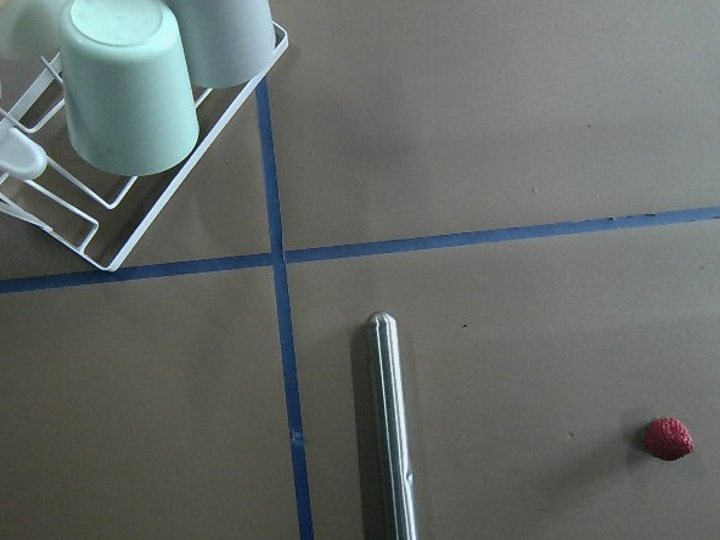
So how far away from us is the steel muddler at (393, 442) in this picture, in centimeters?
Maybe 40.3 cm.
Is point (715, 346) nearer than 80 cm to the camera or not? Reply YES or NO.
YES
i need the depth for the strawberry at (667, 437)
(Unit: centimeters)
It's about 40.9 cm away.
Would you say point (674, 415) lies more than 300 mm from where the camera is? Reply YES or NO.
YES
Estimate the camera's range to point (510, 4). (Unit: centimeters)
Depth: 46.5 cm.
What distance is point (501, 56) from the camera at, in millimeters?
The camera is 459 mm from point (501, 56).
